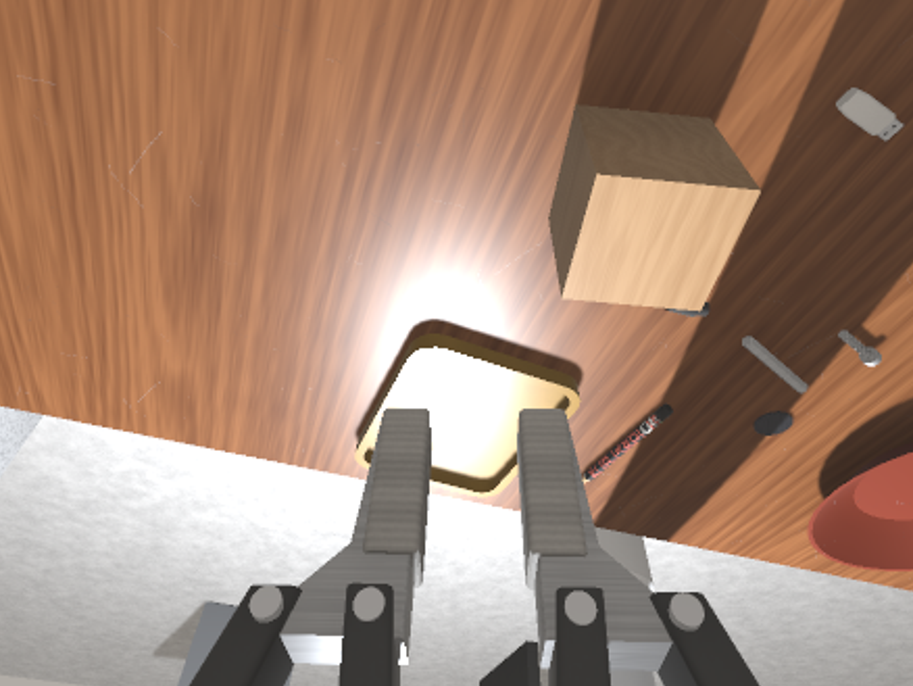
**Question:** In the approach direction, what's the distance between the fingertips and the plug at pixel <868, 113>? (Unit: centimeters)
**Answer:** 15.0 cm

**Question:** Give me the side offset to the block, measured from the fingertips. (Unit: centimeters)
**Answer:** 6.0 cm right

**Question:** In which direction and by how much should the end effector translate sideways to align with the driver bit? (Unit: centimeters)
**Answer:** 17.0 cm right

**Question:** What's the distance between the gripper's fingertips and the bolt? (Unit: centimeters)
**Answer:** 29.0 cm

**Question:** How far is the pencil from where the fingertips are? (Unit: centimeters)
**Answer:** 28.8 cm

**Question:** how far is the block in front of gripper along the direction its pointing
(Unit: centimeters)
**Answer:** 10.0 cm

